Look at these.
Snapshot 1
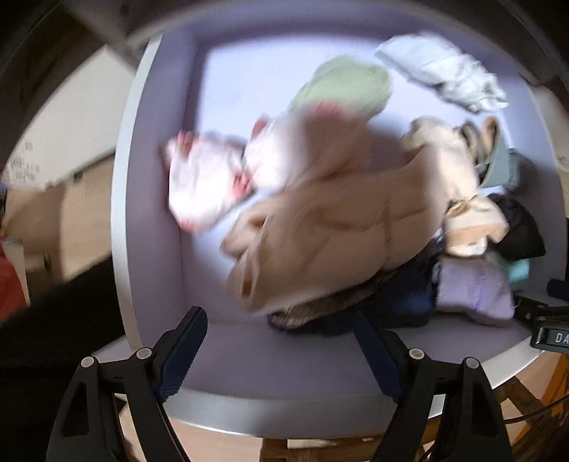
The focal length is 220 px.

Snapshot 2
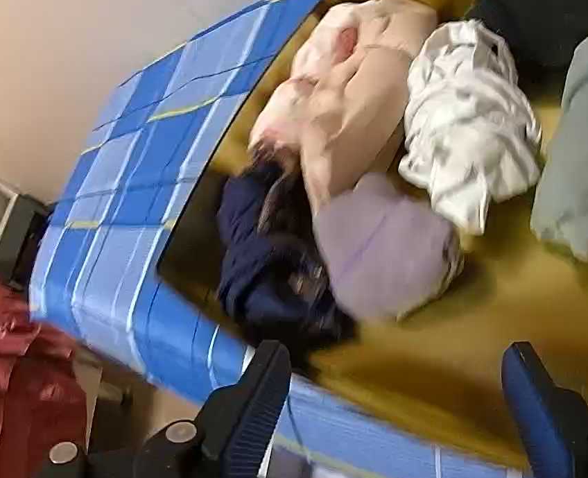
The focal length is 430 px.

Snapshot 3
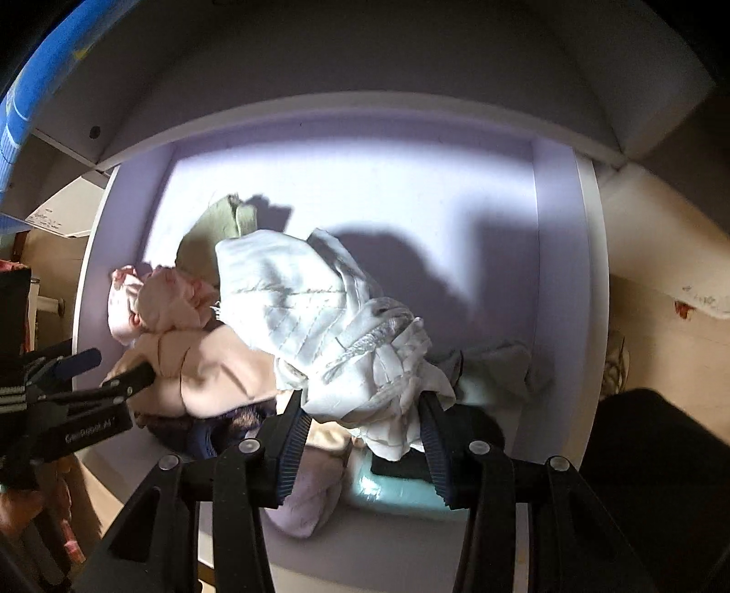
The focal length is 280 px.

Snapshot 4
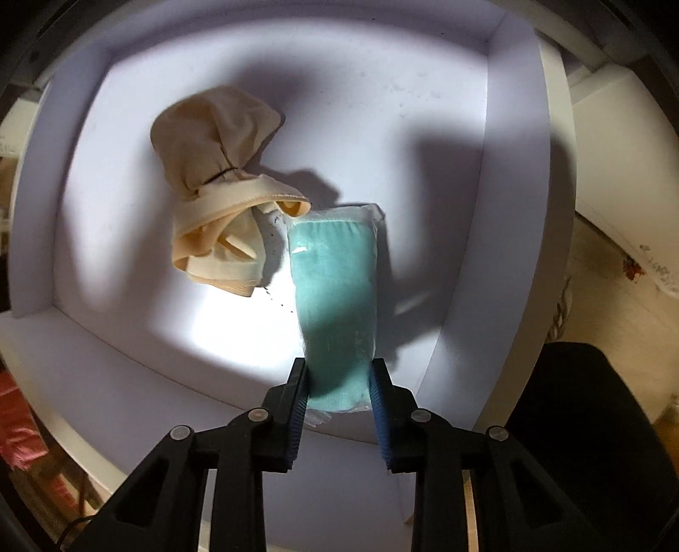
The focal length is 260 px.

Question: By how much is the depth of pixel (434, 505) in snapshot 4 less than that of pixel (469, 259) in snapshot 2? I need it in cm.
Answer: 16.9

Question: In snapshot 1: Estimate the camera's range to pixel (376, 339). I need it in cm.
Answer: 8.7

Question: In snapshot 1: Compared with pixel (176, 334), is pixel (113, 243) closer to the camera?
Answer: no

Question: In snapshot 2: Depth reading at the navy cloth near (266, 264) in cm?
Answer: 24.6

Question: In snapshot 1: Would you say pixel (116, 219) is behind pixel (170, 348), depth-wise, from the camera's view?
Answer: yes

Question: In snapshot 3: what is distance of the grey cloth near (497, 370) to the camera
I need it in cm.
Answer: 18.7

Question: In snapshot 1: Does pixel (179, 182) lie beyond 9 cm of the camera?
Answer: yes

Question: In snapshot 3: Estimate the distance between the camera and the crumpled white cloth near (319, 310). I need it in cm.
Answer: 10.9

